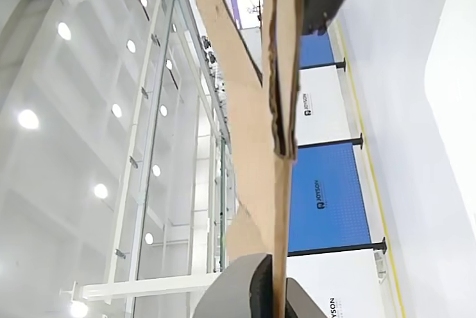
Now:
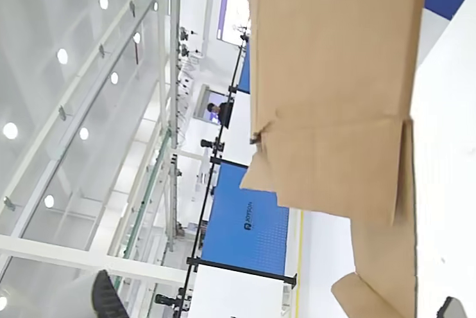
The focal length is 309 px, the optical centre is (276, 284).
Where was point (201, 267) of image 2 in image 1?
[289, 259]
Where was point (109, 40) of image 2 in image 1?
[147, 79]
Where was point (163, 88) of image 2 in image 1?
[206, 100]
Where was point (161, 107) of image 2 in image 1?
[209, 120]
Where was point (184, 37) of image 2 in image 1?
[207, 45]
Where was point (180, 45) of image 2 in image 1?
[207, 53]
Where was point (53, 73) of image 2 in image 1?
[115, 128]
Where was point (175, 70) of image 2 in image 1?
[210, 80]
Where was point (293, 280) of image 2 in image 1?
[382, 245]
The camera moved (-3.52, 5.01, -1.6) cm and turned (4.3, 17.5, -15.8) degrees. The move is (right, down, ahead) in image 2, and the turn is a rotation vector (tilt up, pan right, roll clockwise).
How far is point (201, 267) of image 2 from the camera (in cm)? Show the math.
In image 1: (289, 259)
Lens distortion: small
With the camera's turn undone = (289, 259) rotated by (-4.3, -17.5, 15.8) degrees = (197, 273)
Parallax in y = 273 - 267 = 6 px, too small to triangulate
Estimated depth ≈ 314.5 cm
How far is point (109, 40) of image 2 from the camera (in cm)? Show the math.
In image 1: (147, 79)
Lens distortion: too large to triangulate
Estimated depth ≈ 544.2 cm
